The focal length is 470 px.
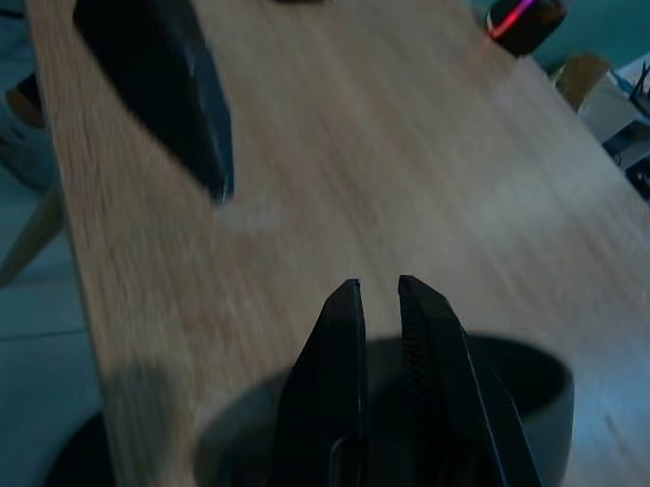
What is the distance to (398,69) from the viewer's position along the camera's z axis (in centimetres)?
40.3

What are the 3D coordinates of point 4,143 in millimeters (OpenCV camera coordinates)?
(-633, -197, 914)

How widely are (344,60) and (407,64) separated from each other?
8.9cm

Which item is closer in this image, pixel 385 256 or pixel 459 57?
pixel 385 256

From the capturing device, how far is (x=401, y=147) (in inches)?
13.03

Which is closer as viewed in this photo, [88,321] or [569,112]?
[88,321]

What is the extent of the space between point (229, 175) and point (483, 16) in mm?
692

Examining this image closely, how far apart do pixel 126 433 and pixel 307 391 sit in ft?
0.331

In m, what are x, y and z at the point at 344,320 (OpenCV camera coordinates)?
(0.003, 0.014, 0.084)

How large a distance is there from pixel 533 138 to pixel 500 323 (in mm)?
292

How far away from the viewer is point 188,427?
15.5cm

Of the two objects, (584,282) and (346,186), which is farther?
(584,282)

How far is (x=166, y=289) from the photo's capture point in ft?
0.582

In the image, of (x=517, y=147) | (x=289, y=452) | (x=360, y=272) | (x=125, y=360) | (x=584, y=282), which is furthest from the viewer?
(x=517, y=147)

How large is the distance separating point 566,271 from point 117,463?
1.088ft

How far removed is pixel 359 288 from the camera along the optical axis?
100 millimetres

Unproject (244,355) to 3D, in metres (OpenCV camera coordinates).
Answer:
(-0.031, 0.043, 0.180)

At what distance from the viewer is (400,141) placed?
0.334m

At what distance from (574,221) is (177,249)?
14.47 inches

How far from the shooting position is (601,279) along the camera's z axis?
0.381m

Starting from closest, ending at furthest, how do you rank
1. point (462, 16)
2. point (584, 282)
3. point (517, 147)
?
1. point (584, 282)
2. point (517, 147)
3. point (462, 16)

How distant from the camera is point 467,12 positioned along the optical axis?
63.8 cm

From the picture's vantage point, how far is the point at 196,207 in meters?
0.206
